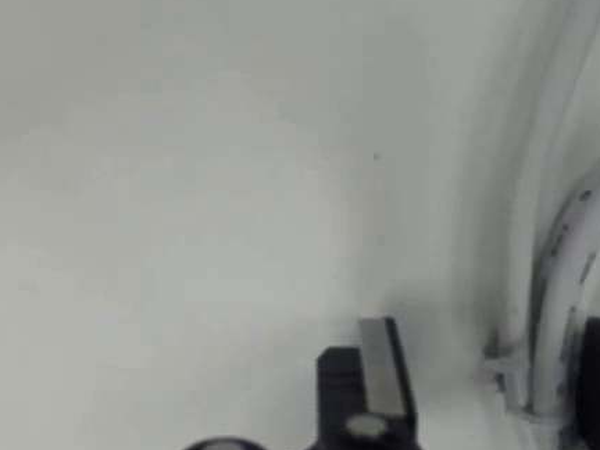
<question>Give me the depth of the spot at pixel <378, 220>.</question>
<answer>Approx. 6.6 in.</answer>
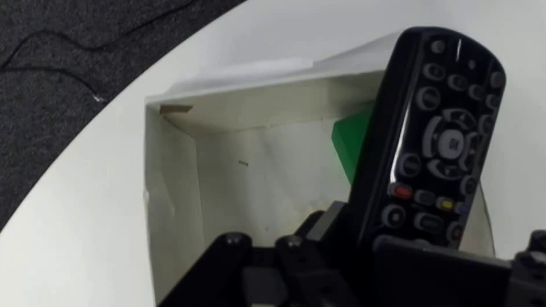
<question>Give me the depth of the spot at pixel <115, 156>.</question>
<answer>Approx. 13.3 in.</answer>
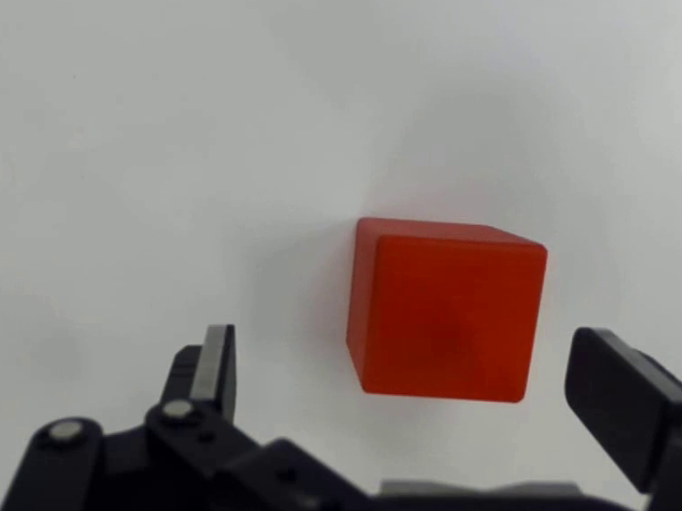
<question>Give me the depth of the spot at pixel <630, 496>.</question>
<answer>Approx. 10.2 in.</answer>
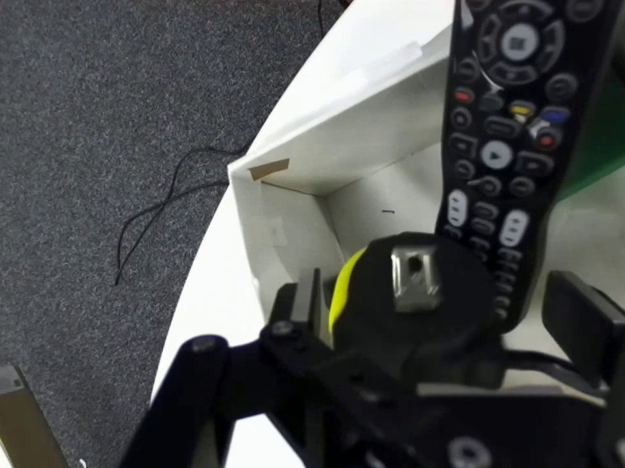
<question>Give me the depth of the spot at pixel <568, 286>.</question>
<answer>Approx. 5.5 in.</answer>
